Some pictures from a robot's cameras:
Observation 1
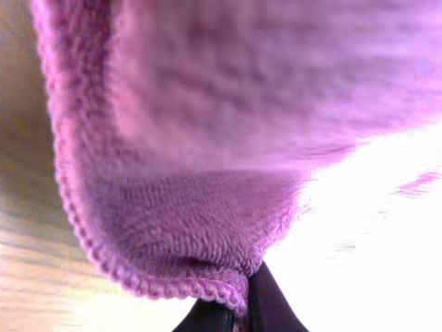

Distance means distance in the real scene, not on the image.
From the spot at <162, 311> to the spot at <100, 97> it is 96 millimeters.
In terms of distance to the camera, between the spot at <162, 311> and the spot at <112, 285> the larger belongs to the spot at <162, 311>.
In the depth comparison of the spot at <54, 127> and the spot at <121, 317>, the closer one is the spot at <54, 127>.
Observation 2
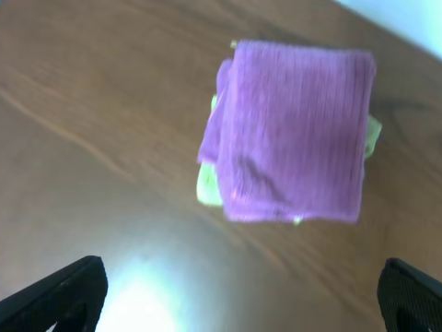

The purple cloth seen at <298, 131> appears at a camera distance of 272 millimeters.
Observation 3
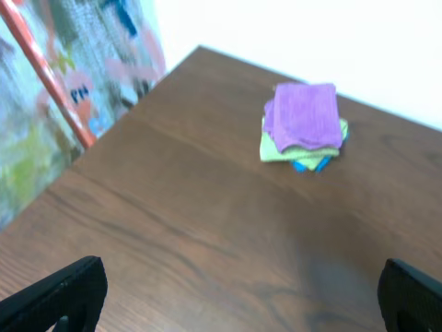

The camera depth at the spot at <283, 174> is 660 millimeters.
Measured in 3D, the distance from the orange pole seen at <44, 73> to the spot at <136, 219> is 497 millimeters.
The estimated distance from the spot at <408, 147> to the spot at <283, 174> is 317 millimeters.
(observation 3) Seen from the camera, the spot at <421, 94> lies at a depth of 718 millimeters.
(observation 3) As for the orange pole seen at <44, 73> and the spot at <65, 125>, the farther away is the spot at <65, 125>.
